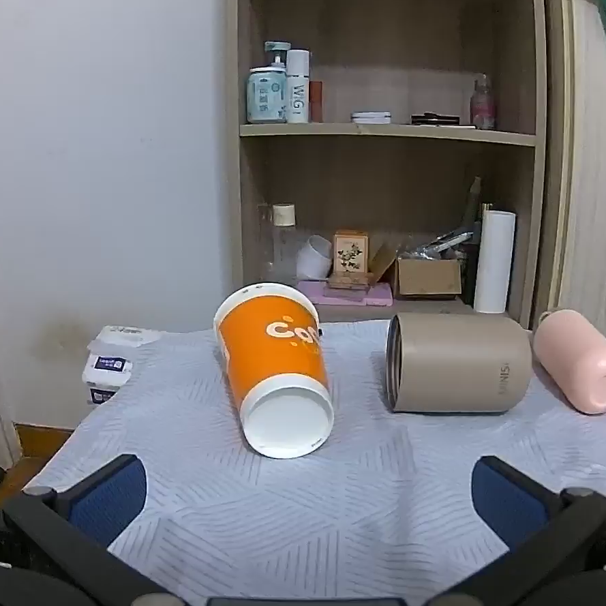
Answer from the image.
**Question:** If you're looking at the beige tumbler in the image and want to look at the orange paper cup next, which way do you shift your gaze, left or right?
**Answer:** left

**Question:** To widen the gap between the beige tumbler and the orange paper cup by moving only the orange paper cup, should it be shoved right or left in the image?
**Answer:** left

